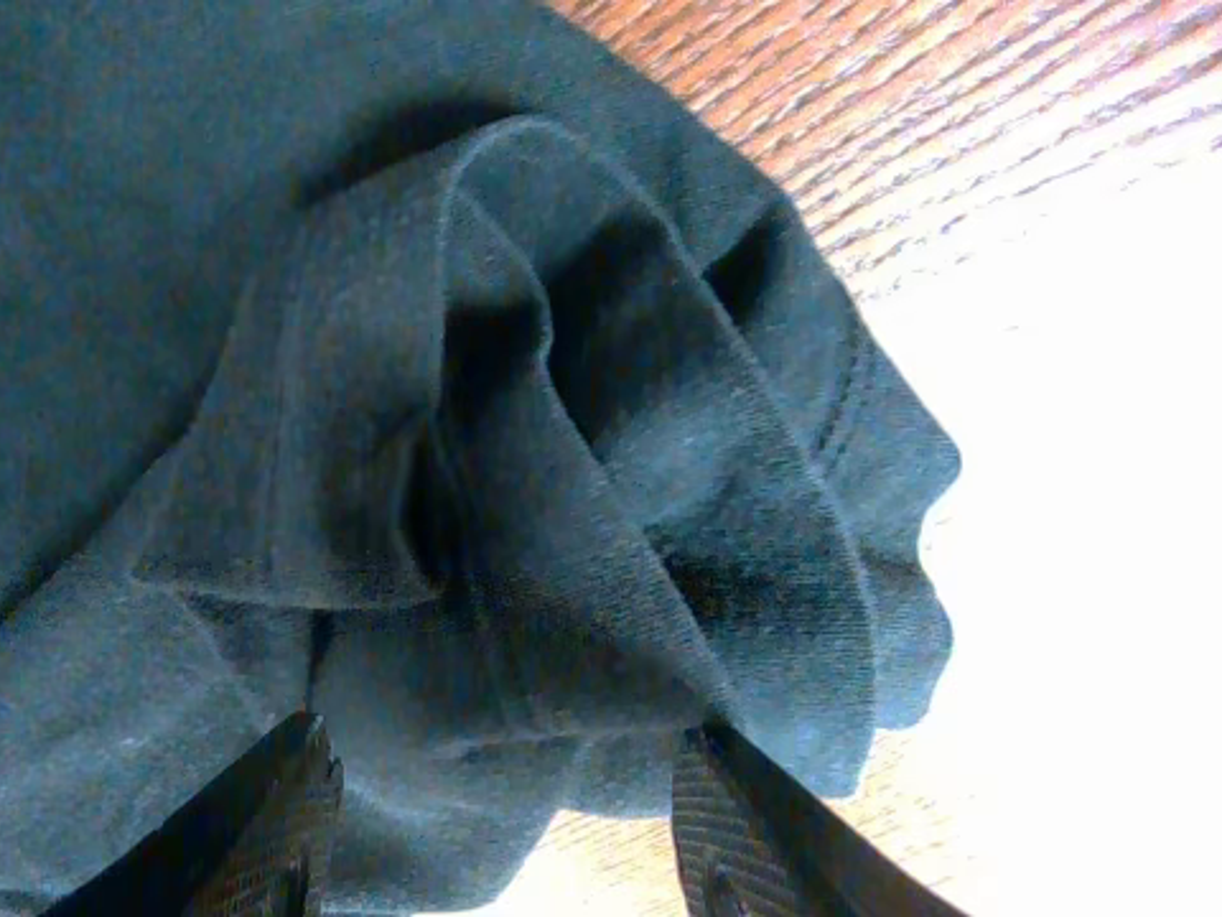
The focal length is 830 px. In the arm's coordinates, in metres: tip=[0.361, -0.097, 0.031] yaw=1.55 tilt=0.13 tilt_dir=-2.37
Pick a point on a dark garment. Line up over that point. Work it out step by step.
Dark garment: at (296, 370)
Going straight down, the gripper lands at: (500, 756)
Offset right in the picture: about -0.025 m
Offset up in the picture: about 0.042 m
Picture right, in the arm's axes = (cos(yaw), sin(yaw)) = (cos(1.55), sin(1.55)) = (0.021, 1.000)
Picture up, in the arm's axes = (-sin(yaw), cos(yaw)) = (-1.000, 0.021)
Move = offset right * picture right + offset up * picture up = -0.025 * (0.021, 1.000) + 0.042 * (-1.000, 0.021) = (-0.043, -0.024) m
Goal = tip + move = (0.361, -0.097) + (-0.043, -0.024) = (0.318, -0.121) m
Length of the move = sqrt((-0.043)^2 + (-0.024)^2) = 0.049 m
Lined up to begin with (within 0.02 m)? 0.049 >= 0.02, so no
